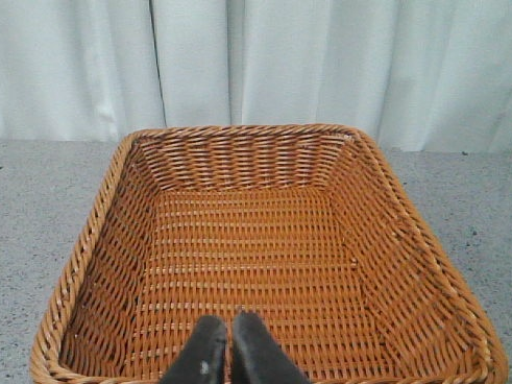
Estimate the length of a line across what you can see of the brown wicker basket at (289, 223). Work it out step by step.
True size ≈ 24.3 cm
Opposite edges: (64, 270), (457, 272)
Size in pixels = sqrt((457 - 64)^2 + (272 - 270)^2) = 393 px
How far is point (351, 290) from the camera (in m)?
0.386
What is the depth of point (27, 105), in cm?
64.9
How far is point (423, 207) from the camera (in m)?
0.524
